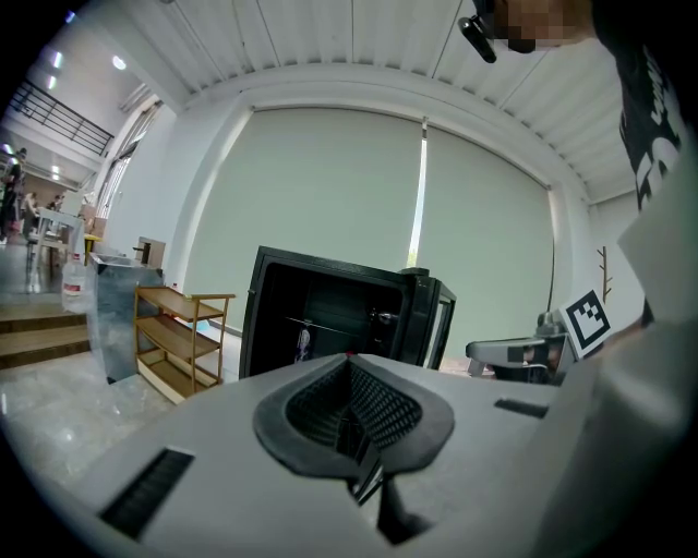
If I'm looking through this camera, how far away is the spot at (253,166)?
=> 1.150 m.
distance from camera to the spot at (272,225)?
=> 1.119 m.
If I drew a straight line from the spot at (284,216) to the spot at (272,225), how long would it be?
=> 0.110 m.
